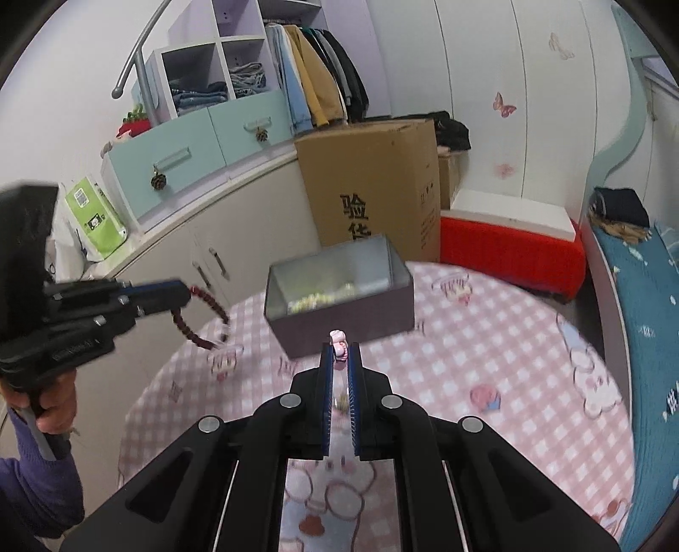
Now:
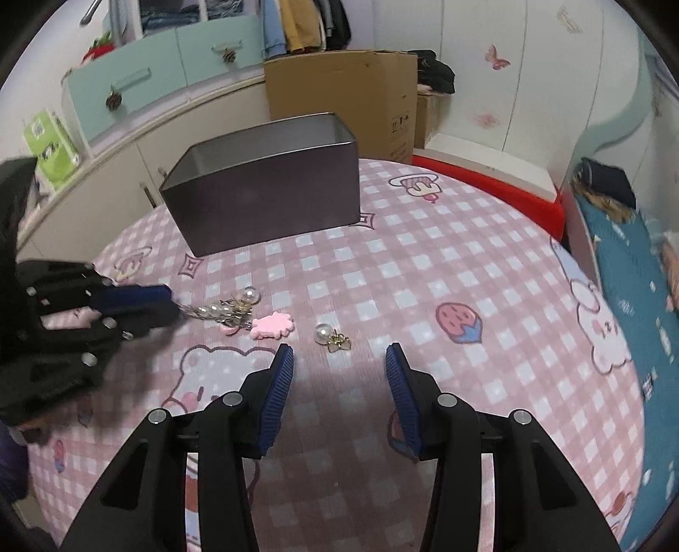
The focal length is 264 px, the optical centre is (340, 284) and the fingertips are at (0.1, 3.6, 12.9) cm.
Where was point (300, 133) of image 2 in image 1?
[360, 255]
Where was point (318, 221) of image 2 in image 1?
[384, 330]
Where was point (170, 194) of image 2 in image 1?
[275, 322]
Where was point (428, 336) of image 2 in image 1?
[465, 411]
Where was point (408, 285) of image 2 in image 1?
[452, 377]
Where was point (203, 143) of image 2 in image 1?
[280, 266]
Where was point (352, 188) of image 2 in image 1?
[409, 310]
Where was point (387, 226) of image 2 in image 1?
[434, 331]
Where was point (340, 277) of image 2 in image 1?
[407, 377]
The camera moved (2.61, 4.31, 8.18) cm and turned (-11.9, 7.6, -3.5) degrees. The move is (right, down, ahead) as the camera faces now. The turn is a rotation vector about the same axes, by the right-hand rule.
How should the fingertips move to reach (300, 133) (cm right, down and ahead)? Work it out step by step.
Match in image 1: (360, 255)
Lens distortion: too large to triangulate
Estimated depth: about 21.9 cm
Right of the camera: about -3.9 cm
Down from the camera: about -14.4 cm
Offset = (right, down, depth) - fingertips = (-3.9, -14.4, 21.9) - (0.1, 3.6, 12.9) = (-4.0, -18.0, 9.0) cm
Between the fingers? no
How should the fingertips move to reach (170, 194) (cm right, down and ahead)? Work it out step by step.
Match in image 1: (275, 322)
Lens distortion: too large to triangulate
Estimated depth: about 14.7 cm
Right of the camera: about -11.8 cm
Down from the camera: about -6.3 cm
Offset = (right, down, depth) - fingertips = (-11.8, -6.3, 14.7) - (0.1, 3.6, 12.9) = (-11.9, -9.9, 1.8) cm
Between the fingers? no
